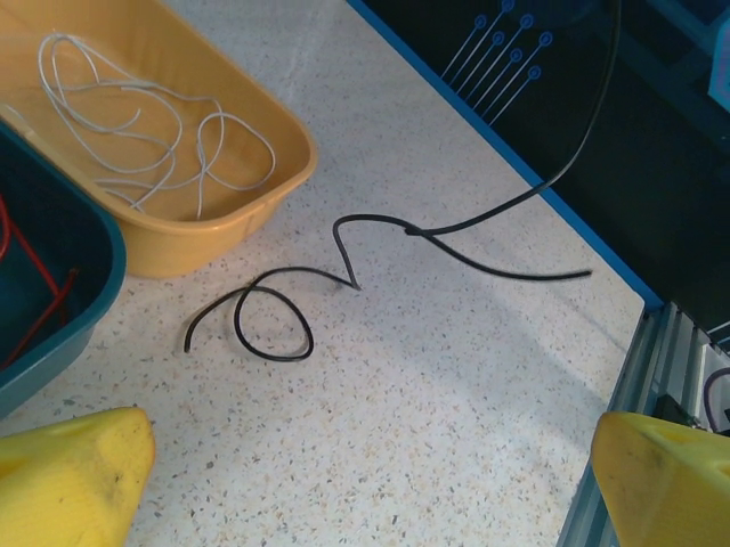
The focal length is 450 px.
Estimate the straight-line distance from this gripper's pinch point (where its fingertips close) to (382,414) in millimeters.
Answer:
208

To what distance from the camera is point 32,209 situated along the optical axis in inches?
8.67

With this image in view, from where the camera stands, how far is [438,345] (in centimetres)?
35.2

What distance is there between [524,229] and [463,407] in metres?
0.28

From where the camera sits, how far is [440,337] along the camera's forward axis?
1.177 feet

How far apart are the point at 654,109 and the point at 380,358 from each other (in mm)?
503

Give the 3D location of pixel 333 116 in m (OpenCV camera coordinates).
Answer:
(-0.033, -0.166, 0.471)

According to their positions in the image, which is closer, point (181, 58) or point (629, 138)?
point (181, 58)

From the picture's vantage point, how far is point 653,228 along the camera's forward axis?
0.60m

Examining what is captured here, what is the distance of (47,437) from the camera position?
2.99 inches

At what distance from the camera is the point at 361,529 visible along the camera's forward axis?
24.4cm

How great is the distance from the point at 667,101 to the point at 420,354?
478 millimetres

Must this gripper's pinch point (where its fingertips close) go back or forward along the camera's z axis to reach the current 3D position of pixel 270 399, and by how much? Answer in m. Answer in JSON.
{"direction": "forward", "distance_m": 0.168}

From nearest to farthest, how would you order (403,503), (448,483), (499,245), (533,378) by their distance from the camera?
(403,503) → (448,483) → (533,378) → (499,245)

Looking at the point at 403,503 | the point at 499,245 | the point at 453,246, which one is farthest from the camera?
the point at 499,245

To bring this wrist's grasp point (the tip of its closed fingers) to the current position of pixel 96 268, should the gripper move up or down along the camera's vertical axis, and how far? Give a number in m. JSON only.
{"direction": "up", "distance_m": 0.036}

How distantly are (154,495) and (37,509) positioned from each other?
16.8cm

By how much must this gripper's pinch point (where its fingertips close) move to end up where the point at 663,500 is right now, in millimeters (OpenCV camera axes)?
(48, 3, -21)

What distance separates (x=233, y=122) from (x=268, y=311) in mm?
153

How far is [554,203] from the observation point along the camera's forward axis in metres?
0.64

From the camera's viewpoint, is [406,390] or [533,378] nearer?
[406,390]

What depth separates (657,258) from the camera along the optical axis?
2.014 ft

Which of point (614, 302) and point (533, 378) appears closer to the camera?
point (533, 378)

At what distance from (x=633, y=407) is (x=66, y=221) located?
1.599ft

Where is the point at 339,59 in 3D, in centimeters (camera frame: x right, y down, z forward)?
(-3.2, -26.7, 55.2)

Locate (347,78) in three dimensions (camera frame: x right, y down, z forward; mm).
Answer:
(-21, -236, 535)

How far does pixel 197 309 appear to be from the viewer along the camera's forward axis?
0.27 meters
